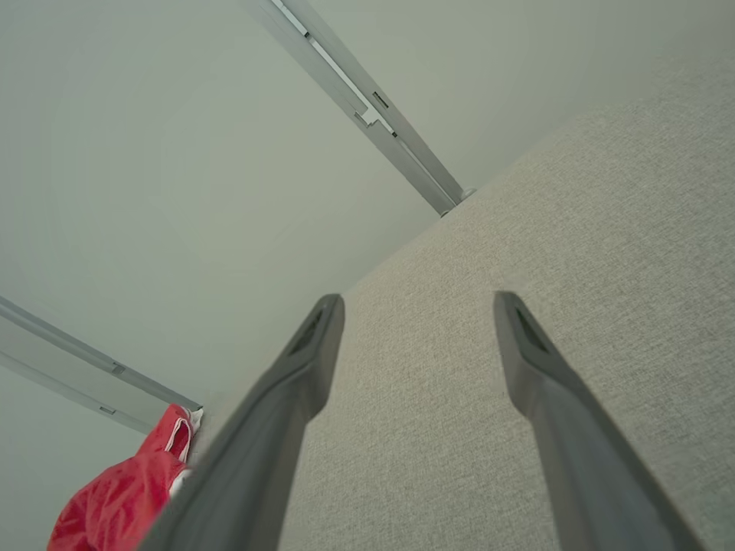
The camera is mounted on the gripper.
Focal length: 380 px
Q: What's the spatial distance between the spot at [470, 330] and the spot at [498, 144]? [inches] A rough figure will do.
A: 22
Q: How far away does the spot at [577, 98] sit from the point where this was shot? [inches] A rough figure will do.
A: 26
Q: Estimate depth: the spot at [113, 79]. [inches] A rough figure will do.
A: 28
